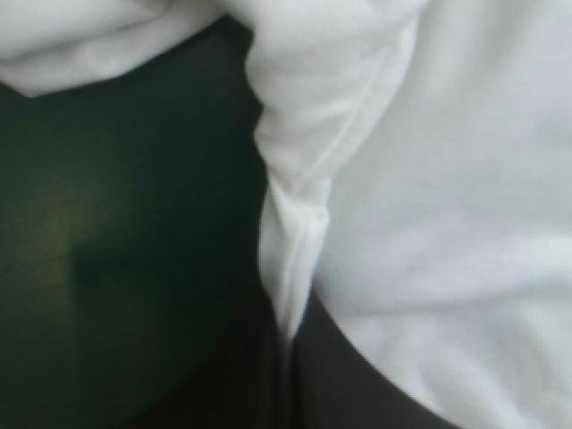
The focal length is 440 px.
1. Pixel (14, 46) is less than 5cm from camera, true? Write 1 for yes and 0 for no.
0
2. Tell me which of pixel (320, 338) and pixel (389, 17) sits nearer to the lens. Tell me briefly.
Of the two, pixel (320, 338) and pixel (389, 17), the one nearest the camera is pixel (320, 338).
3. So how far away from us is pixel (144, 229) in this picture? Measure in cm. Tell me briefly.
Pixel (144, 229) sits 12.4cm from the camera.
4. Estimate the camera's range to pixel (320, 16). Measure in cm. Tell me briefly.
Measured from the camera, pixel (320, 16) is 11.0cm away.
5. Depth estimate for pixel (515, 180), please. Measure in cm. Tell me briefly.
Seen from the camera, pixel (515, 180) lies at a depth of 13.0cm.
